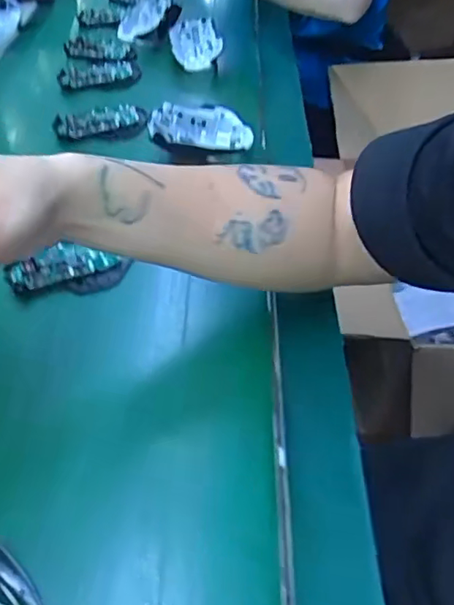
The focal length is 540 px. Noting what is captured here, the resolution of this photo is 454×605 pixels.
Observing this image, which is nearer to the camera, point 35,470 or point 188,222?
point 188,222

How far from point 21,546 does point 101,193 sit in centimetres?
29.0

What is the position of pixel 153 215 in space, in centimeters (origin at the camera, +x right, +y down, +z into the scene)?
(-4.7, -5.5, 32.5)

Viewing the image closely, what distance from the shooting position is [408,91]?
90.4 centimetres

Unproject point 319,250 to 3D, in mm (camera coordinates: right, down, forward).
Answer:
(61, -38, 390)

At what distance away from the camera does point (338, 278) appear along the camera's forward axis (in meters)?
0.414

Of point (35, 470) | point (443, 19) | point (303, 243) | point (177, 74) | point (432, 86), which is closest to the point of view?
point (303, 243)

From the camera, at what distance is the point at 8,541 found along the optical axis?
40.9 centimetres

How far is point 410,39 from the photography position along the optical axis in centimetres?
152.5

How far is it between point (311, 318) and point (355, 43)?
2.426ft

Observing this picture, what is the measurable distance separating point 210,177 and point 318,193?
0.254 ft

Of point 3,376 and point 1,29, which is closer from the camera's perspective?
point 3,376

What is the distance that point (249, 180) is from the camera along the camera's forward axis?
14.30 inches

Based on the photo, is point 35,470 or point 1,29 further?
point 1,29

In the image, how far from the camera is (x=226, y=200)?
0.349 m

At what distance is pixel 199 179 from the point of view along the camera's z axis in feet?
1.131

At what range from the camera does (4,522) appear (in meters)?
0.415

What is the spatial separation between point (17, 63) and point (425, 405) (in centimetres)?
75.2

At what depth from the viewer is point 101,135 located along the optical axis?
62.7cm

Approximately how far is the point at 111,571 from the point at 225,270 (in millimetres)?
249

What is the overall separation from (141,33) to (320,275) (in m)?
0.577

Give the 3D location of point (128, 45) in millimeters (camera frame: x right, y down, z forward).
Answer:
(-153, -395, 785)

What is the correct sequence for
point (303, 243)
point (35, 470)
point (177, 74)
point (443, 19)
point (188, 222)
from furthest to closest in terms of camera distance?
point (443, 19) > point (177, 74) > point (35, 470) > point (303, 243) > point (188, 222)
